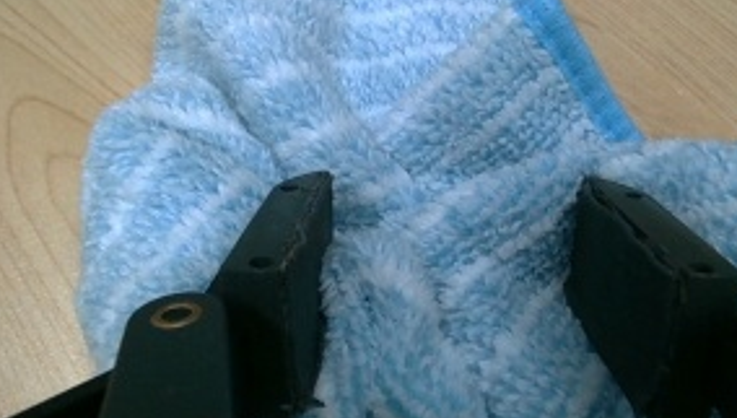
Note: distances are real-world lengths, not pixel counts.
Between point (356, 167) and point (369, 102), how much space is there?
2.1 cm

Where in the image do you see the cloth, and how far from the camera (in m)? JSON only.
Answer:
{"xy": [445, 281], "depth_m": 0.095}

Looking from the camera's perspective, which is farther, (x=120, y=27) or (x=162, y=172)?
(x=120, y=27)

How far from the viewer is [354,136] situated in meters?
0.11

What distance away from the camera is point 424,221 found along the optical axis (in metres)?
0.10

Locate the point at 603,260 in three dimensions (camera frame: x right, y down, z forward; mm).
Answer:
(35, 8, 82)

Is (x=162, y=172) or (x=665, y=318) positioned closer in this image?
(x=665, y=318)

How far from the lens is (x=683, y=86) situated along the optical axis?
0.14 metres

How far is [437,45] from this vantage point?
12.5 cm

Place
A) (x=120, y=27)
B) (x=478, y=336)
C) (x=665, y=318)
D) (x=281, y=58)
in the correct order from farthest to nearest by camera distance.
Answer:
(x=120, y=27) > (x=281, y=58) > (x=478, y=336) > (x=665, y=318)

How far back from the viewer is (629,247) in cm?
7.5

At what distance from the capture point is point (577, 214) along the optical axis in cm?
9.1

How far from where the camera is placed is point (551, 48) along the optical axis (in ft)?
0.38

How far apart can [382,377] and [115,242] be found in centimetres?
5.3

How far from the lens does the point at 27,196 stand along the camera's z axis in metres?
0.14

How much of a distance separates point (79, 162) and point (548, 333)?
11.6cm

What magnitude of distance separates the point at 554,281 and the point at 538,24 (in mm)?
57

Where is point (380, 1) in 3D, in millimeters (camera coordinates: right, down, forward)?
(3, -51, 138)
